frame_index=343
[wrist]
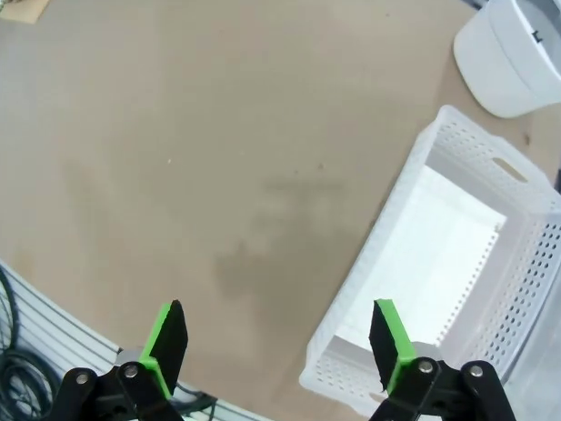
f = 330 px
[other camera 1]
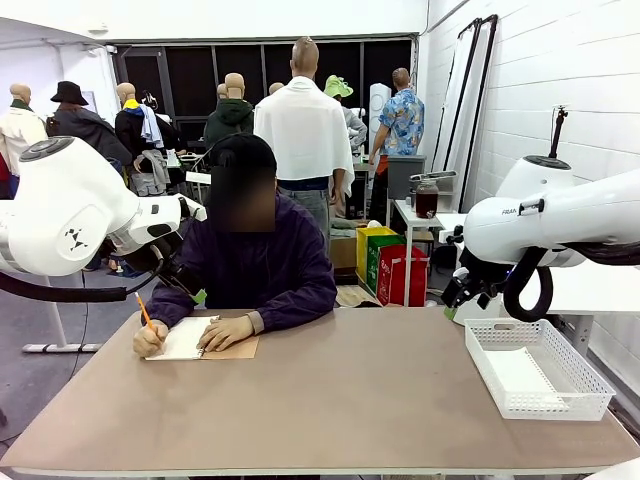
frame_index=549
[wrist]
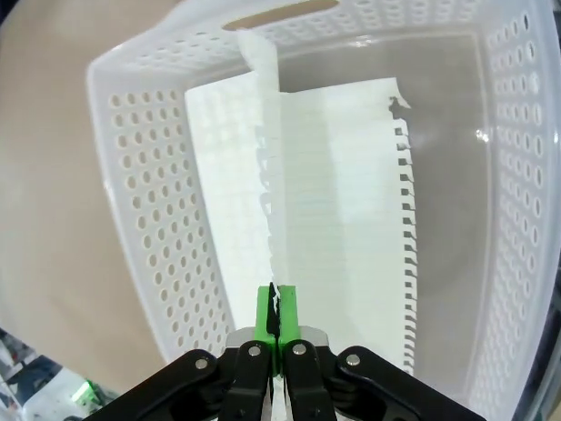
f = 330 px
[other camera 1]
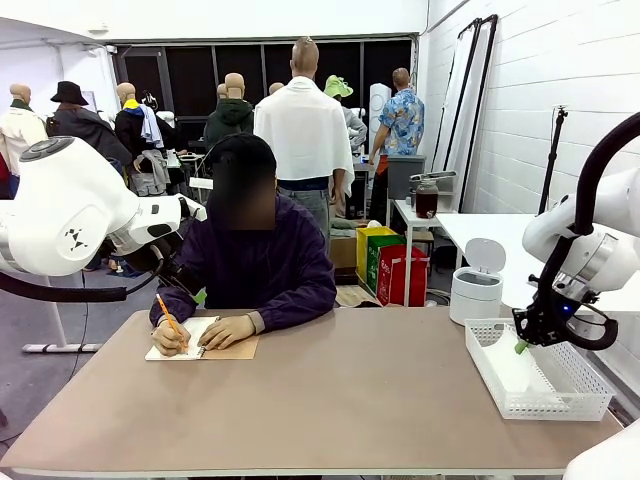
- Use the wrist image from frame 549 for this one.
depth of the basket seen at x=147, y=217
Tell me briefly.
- Maybe 18.4 cm.
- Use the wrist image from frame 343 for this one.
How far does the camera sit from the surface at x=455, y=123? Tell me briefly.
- I'd say 27.4 cm.
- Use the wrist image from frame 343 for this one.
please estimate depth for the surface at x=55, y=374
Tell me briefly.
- It's roughly 49.1 cm from the lens.
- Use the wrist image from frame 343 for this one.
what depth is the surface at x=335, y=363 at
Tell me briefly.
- The camera is 33.2 cm from the surface at x=335, y=363.
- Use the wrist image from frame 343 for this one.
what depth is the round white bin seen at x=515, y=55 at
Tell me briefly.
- I'd estimate 23.0 cm.
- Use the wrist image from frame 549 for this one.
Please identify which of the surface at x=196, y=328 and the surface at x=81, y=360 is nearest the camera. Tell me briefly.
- The closer one is the surface at x=196, y=328.
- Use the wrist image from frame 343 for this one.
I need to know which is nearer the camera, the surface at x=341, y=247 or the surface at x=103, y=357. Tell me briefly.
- The surface at x=341, y=247 is in front.
